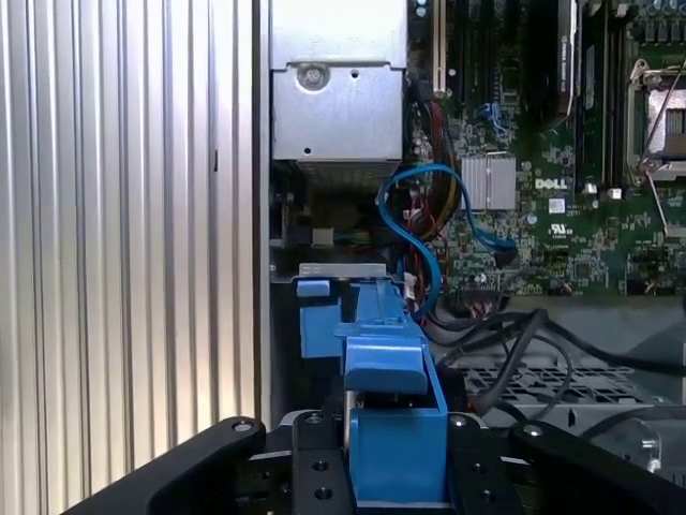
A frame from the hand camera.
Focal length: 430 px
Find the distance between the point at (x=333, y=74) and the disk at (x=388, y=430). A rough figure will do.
164 millimeters
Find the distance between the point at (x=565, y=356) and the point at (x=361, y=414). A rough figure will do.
306 millimeters
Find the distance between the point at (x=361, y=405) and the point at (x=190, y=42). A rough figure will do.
362 millimeters
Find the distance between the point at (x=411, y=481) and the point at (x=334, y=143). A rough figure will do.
151 millimeters
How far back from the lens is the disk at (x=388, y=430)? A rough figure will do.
105 millimeters
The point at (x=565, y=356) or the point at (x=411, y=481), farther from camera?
the point at (x=565, y=356)
